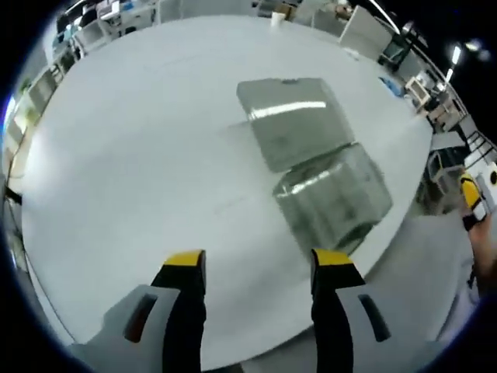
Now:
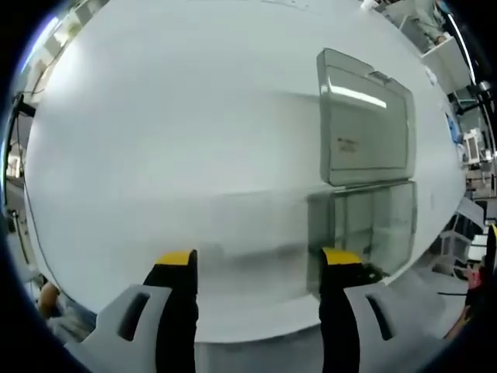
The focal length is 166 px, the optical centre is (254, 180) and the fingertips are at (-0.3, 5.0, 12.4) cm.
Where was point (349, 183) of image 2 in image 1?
[294, 166]
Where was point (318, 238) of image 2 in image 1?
[296, 219]
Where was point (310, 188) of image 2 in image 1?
[271, 184]
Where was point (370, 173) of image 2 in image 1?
[312, 153]
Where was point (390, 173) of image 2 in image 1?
[329, 147]
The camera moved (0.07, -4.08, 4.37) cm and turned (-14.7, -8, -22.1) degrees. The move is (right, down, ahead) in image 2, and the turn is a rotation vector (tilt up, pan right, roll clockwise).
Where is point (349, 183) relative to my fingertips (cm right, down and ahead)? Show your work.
Same point in image 1: (294, 166)
Lens distortion: large, but it mostly cancels out here
Without the rotation = (294, 166) rotated by (14.7, 8, 22.1) degrees = (333, 143)
Parallax in y = 143 − 183 = -40 px
Pixels from centre = 143 − 180 = -37 px
Depth = (focal length × move down − pixels from centre × move ahead) ÷ parallax = (166 × (-4.08) − (-37) × 4.37) ÷ (-40) = (-677.28 − (-161.69)) ÷ (-40) = -515.59 ÷ (-40) = 12.9 cm
Right of the camera ≈ 8.3 cm
Down from the camera ≈ 0.3 cm
From the fingertips = (right, down, depth) − fingertips = (8.3, 0.3, 12.9) − (-0.3, 5.0, 12.4) = (8.6, -4.7, 0.5) cm
Between the fingers? no
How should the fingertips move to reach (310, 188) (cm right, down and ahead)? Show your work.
Same point in image 1: (271, 184)
Lens distortion: small
Without the rotation = (271, 184) rotated by (14.7, 8, 22.1) degrees = (301, 152)
Parallax in y = 152 − 188 = -36 px
Pixels from centre = 152 − 180 = -28 px
Depth = (focal length × move down − pixels from centre × move ahead) ÷ parallax = (166 × (-4.08) − (-28) × 4.37) ÷ (-36) = (-677.28 − (-122.36)) ÷ (-36) = -554.92 ÷ (-36) = 15.4 cm
Right of the camera ≈ 5.4 cm
Down from the camera ≈ 0.8 cm
From the fingertips = (right, down, depth) − fingertips = (5.4, 0.8, 15.4) − (-0.3, 5.0, 12.4) = (5.7, -4.2, 3.0) cm
Between the fingers? no
